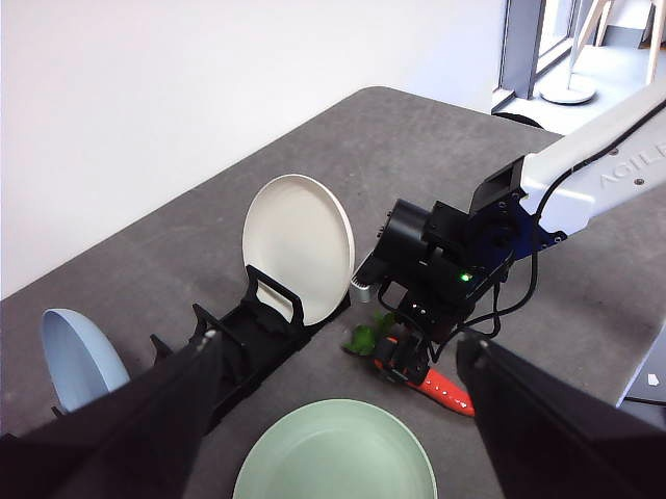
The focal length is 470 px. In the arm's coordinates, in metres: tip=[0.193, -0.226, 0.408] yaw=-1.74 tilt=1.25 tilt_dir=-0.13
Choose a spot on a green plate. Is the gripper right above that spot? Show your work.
Green plate: at (331, 449)
Going straight down, the gripper lands: below the picture
Error right in the picture: about -0.053 m
Error up in the picture: about 0.175 m
Picture right, in the arm's axes = (cos(yaw), sin(yaw)) = (cos(-1.74), sin(-1.74)) = (-0.168, -0.986)
Picture up, in the arm's axes = (-sin(yaw), cos(yaw)) = (0.986, -0.168)
Move = error right * picture right + error up * picture up = -0.053 * (-0.168, -0.986) + 0.175 * (0.986, -0.168) = (0.181, 0.023) m
New position = tip + move = (0.193, -0.226) + (0.181, 0.023) = (0.374, -0.203) m
Length of the move = sqrt(0.181^2 + 0.023^2) = 0.182 m
Lined up (within 0.02 m)? 0.182 >= 0.02, so no
